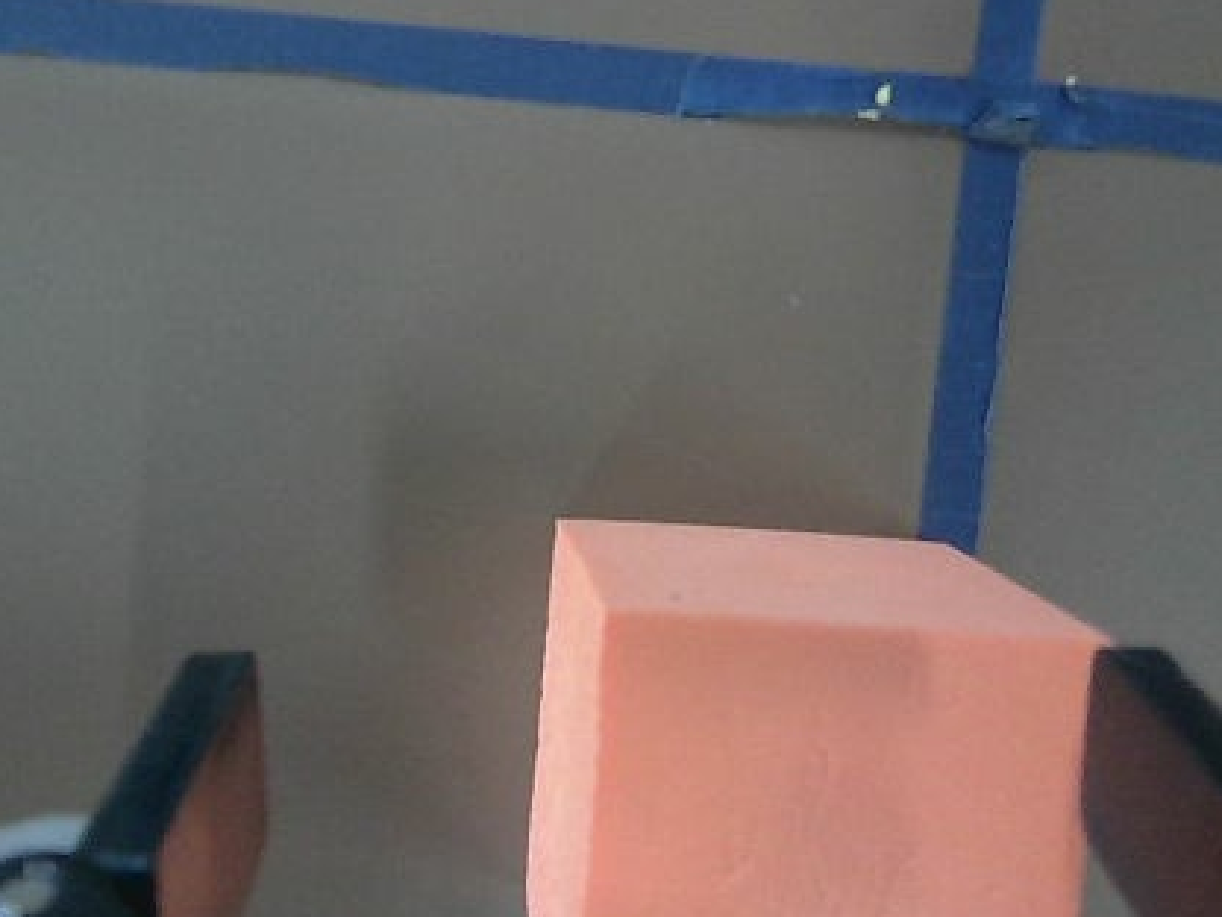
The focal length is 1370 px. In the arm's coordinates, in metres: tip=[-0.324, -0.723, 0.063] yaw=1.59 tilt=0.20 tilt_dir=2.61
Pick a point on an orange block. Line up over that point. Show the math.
Orange block: at (803, 853)
Where the gripper would land: (669, 690)
Gap right in the image ≈ 0.015 m
Gap up in the image ≈ -0.019 m
Image right, in the arm's axes = (cos(yaw), sin(yaw)) = (cos(1.59), sin(1.59)) = (-0.019, 1.000)
Image up, in the arm's axes = (-sin(yaw), cos(yaw)) = (-1.000, -0.019)
Move = gap right * image right + gap up * image up = 0.015 * (-0.019, 1.000) + (-0.019) * (-1.000, -0.019) = (0.019, 0.015) m
Target = tip + move = (-0.324, -0.723) + (0.019, 0.015) = (-0.305, -0.708) m
Distance to move = sqrt(0.019^2 + 0.015^2) = 0.024 m
Lined up before the move (within 0.02 m)? 0.024 >= 0.02, so no
